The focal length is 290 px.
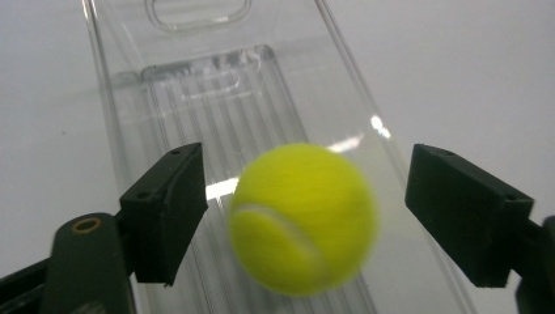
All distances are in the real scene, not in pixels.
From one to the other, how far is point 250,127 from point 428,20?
0.612 ft

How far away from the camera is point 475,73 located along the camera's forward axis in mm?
233

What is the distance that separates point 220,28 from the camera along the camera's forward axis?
0.684ft

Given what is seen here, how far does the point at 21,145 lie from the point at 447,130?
10.96 inches

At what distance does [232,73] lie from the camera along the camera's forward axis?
0.654 feet

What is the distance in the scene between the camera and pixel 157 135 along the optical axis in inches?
6.96

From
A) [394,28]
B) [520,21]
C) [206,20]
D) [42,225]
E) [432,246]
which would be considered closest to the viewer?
[42,225]

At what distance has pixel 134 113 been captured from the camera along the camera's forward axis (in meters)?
0.18

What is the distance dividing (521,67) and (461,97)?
7.3 cm

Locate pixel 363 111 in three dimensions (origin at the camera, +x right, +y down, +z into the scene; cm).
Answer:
(6.2, -3.3, 20.7)

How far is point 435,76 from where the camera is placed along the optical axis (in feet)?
0.74

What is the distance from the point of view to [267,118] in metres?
0.19

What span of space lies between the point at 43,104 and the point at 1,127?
0.080 ft

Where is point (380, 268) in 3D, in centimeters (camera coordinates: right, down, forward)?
(6.3, 6.9, 17.4)

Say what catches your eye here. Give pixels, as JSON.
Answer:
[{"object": "blurred yellow tennis ball", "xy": [301, 219]}]

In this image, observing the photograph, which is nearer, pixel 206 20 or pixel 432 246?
pixel 432 246

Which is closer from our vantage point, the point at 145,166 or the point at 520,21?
the point at 145,166

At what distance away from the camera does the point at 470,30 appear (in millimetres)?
247
